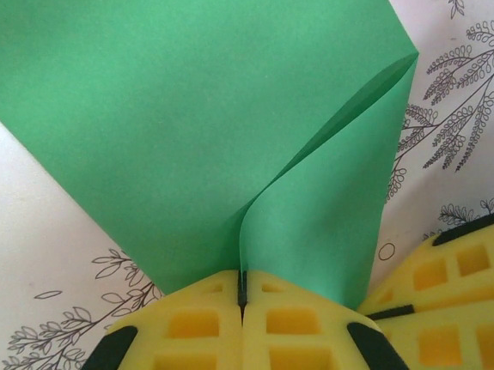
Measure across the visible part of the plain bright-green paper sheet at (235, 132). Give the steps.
Real span ≈ 10.2 cm
Edge pixels: (11, 132), (399, 132)
Span in pixels = 399 - 11 = 388 px
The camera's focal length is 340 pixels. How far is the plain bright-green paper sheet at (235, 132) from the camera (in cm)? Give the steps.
Distance = focal length · real span / span in pixels = 340 · 10.2 / 388 = 8.9 cm
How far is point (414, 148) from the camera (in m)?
0.10
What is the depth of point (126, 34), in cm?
7.6
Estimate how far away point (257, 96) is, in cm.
8.7
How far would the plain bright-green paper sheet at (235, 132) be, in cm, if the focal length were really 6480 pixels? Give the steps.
Distance = focal length · real span / span in pixels = 6480 · 10.2 / 388 = 170.4 cm
